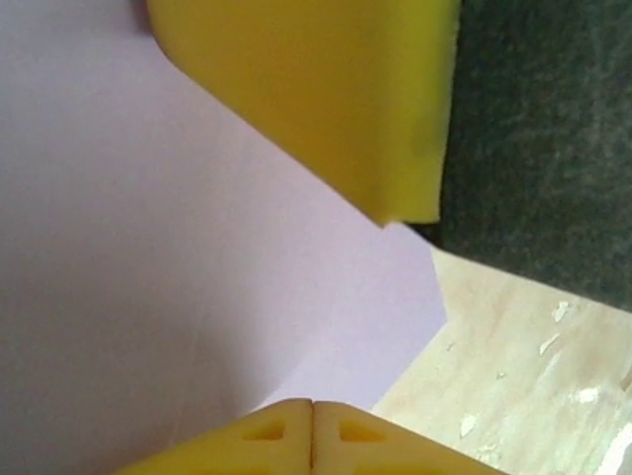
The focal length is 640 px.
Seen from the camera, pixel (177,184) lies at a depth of 3.2in.
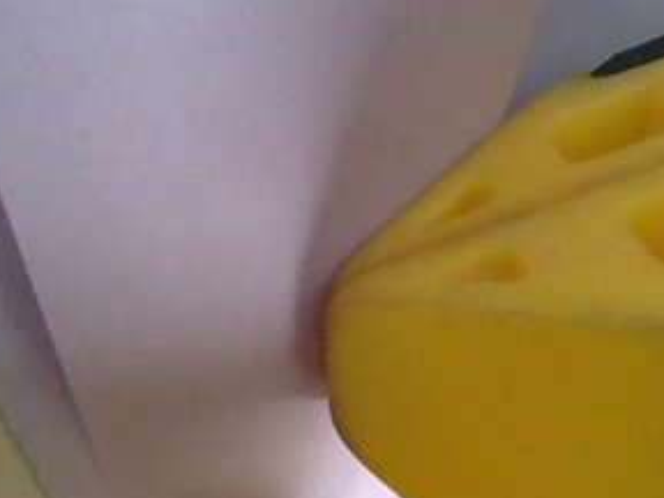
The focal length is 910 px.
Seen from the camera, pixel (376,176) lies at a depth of 3.6in.
